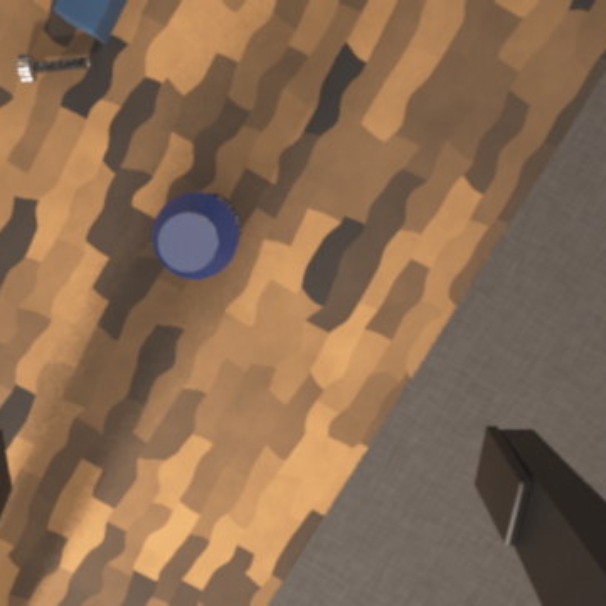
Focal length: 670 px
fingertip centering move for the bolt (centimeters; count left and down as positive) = (12.3, -4.0)
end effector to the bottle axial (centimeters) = 20.2
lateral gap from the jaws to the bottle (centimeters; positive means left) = 1.6
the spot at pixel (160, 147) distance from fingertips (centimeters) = 37.1
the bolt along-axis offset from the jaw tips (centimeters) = 37.4
